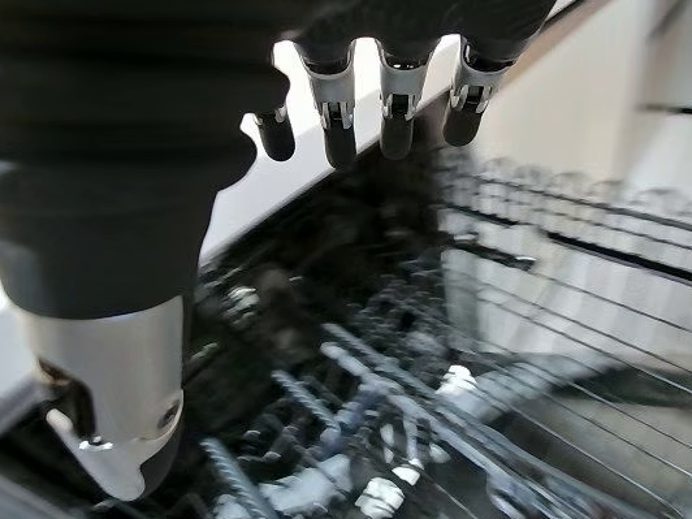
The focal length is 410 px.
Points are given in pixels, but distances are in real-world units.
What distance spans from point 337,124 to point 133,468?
140 millimetres

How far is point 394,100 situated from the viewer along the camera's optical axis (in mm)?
158

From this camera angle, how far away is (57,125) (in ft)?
0.170

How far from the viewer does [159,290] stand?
0.075 metres

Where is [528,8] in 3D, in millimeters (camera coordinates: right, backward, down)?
(37, -86, -51)

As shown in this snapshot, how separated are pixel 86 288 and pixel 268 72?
0.153 feet

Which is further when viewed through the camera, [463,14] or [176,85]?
[463,14]

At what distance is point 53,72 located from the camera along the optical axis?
0.048 metres

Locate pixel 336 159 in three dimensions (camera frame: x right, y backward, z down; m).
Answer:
(-0.005, -0.190, -0.046)

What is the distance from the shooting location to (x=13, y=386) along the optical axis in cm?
20.2

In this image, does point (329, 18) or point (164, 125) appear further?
point (329, 18)

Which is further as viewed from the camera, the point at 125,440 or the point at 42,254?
the point at 125,440

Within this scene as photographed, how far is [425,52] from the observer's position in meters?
0.109

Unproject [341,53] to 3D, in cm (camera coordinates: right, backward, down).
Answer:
(-0.1, -11.7, -5.8)

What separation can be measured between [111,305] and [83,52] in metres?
0.041

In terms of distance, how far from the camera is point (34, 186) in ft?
0.181

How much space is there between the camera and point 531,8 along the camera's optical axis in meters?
0.086

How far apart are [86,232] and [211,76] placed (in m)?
0.030

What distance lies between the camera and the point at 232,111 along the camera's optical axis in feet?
0.206

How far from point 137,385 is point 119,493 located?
64 mm
